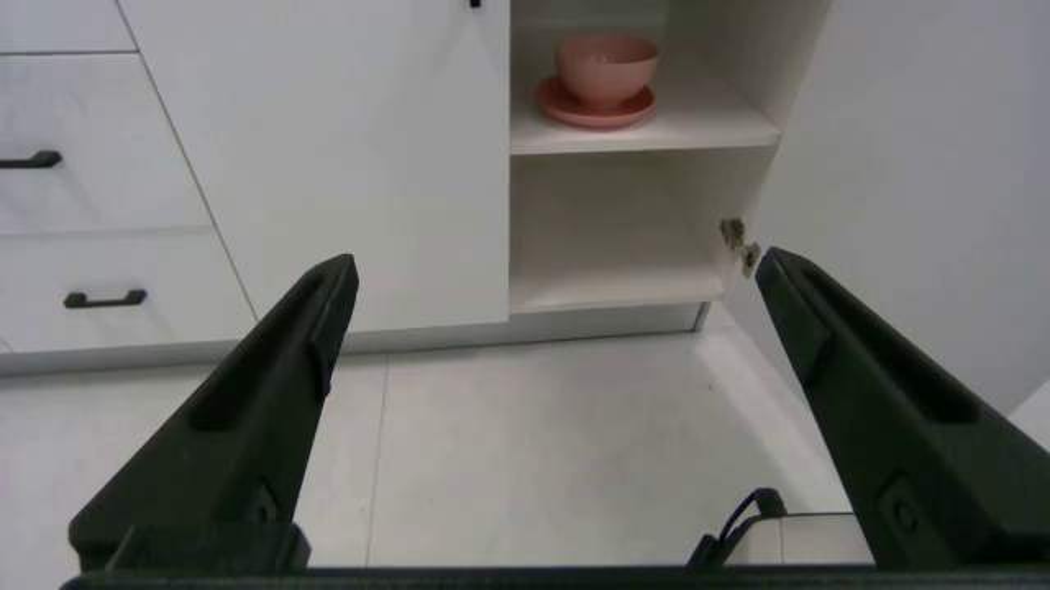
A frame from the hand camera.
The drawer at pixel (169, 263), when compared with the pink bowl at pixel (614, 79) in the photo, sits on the left.
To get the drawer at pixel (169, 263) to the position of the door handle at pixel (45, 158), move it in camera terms 0.06 metres to the left, 0.11 metres up and 0.12 metres back.
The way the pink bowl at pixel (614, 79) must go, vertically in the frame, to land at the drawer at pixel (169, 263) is down.
